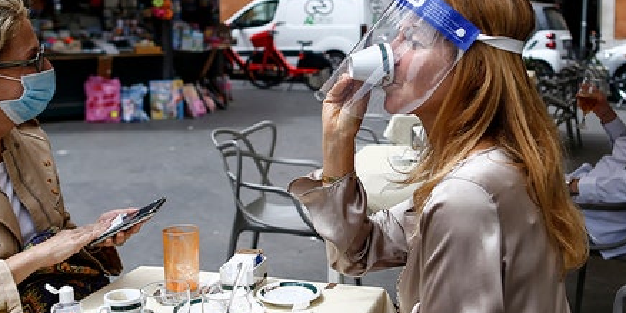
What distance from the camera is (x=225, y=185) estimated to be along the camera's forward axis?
6672 mm

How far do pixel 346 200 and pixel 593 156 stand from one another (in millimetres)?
6986

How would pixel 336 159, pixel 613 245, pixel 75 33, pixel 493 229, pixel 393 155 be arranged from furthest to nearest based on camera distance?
pixel 75 33 > pixel 393 155 > pixel 613 245 > pixel 336 159 > pixel 493 229

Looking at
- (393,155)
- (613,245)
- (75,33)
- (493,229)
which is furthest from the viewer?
(75,33)

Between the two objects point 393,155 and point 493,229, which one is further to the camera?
point 393,155

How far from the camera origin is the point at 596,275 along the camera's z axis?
4.59 m

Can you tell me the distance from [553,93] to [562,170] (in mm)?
7752

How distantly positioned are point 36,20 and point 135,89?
140 cm

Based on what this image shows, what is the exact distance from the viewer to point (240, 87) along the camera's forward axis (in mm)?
14928

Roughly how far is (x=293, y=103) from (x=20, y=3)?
10156 millimetres

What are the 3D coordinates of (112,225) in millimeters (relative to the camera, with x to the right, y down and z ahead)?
(-519, 177, 2189)

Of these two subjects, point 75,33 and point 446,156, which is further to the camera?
point 75,33

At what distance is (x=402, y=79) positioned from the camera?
1646 millimetres

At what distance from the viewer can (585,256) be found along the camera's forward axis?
63.4 inches

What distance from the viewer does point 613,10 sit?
60.1ft

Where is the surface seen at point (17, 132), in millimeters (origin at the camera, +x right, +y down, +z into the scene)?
(-875, -72, 2504)

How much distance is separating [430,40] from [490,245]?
0.41 metres

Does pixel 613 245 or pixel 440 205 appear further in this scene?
pixel 613 245

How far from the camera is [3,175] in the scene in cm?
234

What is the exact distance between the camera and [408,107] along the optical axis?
5.39 feet

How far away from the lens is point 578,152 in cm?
854

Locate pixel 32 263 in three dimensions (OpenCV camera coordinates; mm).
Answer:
(-673, 257, 2029)

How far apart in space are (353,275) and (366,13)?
43.6ft
